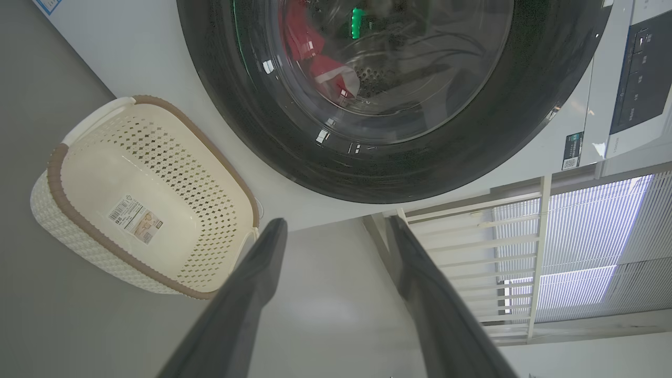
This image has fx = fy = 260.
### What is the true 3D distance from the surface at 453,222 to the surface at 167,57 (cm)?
About 174.3 cm.

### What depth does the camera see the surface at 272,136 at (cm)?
About 37.7 cm.

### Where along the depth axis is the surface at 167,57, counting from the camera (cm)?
About 36.1 cm.

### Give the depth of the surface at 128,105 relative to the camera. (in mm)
About 317 mm.

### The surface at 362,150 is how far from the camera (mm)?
About 402 mm.

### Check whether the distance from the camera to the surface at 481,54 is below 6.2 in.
No.

